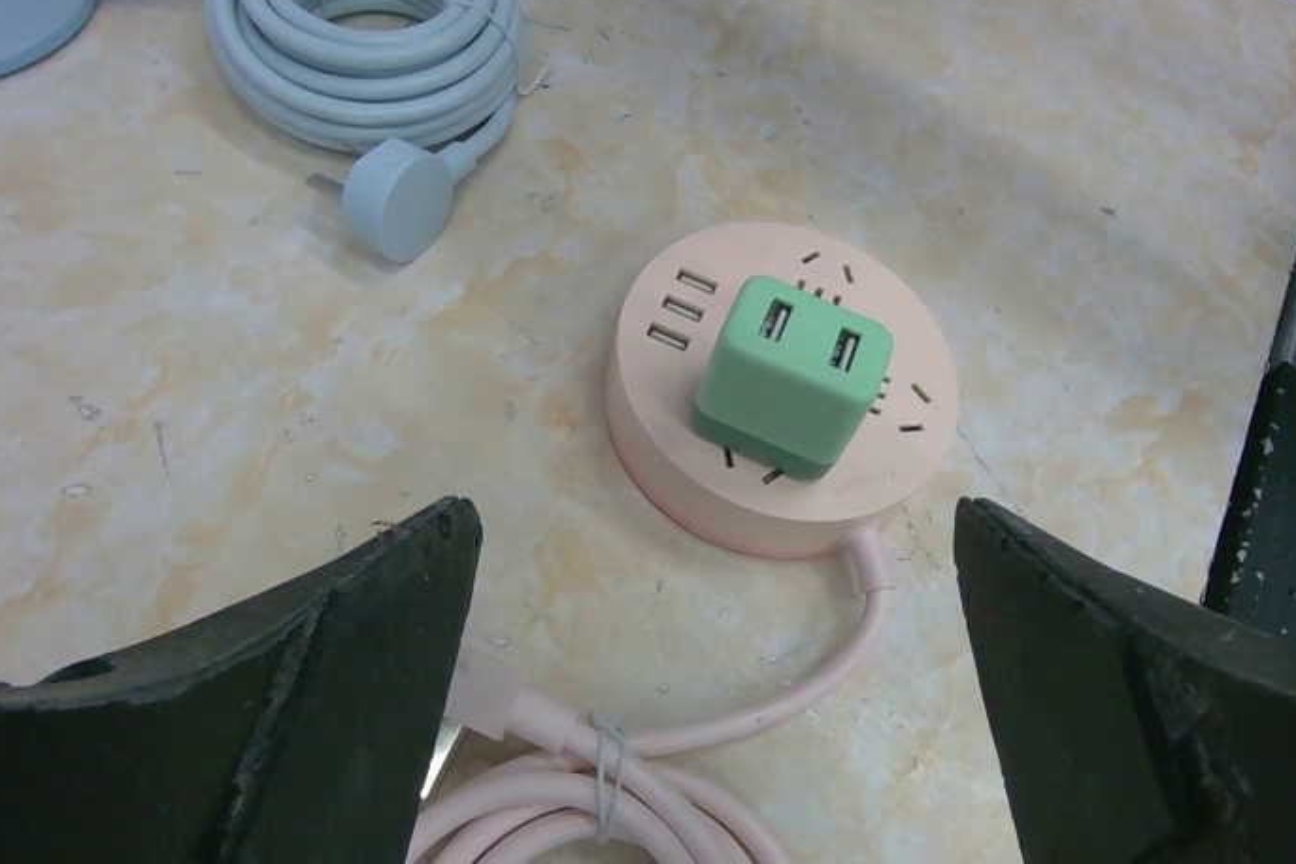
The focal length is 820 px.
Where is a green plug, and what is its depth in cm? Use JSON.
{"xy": [791, 382], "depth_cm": 19.3}
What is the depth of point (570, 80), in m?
0.332
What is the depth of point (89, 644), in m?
0.198
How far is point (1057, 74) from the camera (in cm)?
40.9
